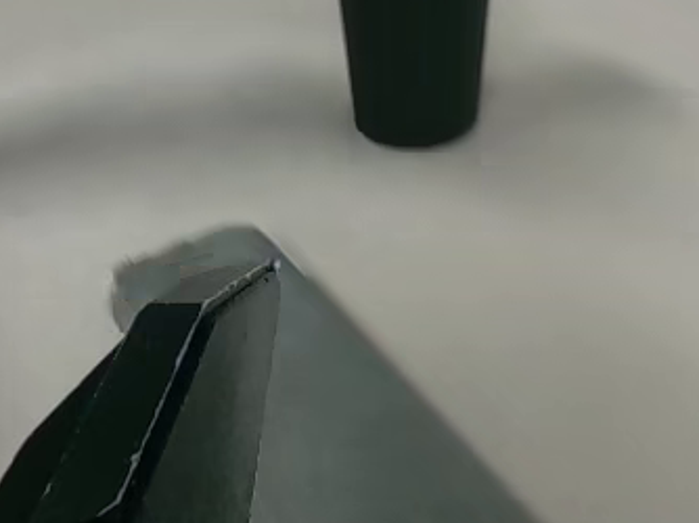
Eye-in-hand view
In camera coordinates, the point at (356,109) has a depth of 36.7 cm.
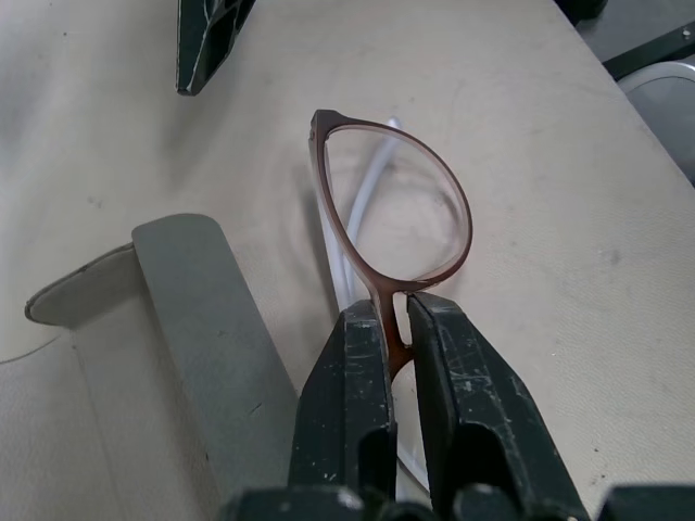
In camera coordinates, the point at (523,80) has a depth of 15.4 cm.
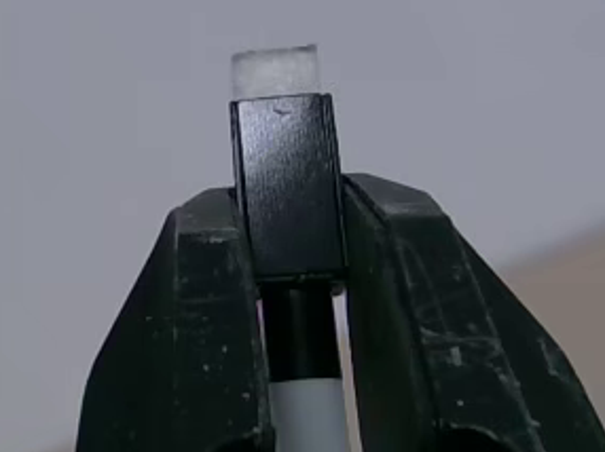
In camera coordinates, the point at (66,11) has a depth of 56.4 cm.
